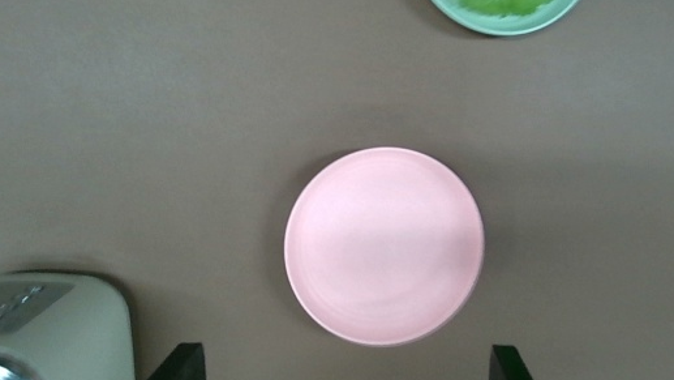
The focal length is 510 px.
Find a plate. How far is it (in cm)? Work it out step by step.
Pixel: (383, 238)
Edges: (284, 246), (483, 246)
Apparent size = 483 − 284 = 199 px
Physical size ≈ 20.2 cm
Depth = focal length × physical size / apparent size = 510 × 20.2 / 199 = 51.8 cm
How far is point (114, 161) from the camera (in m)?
0.472
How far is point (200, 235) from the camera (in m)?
0.495
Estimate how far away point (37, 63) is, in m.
0.451
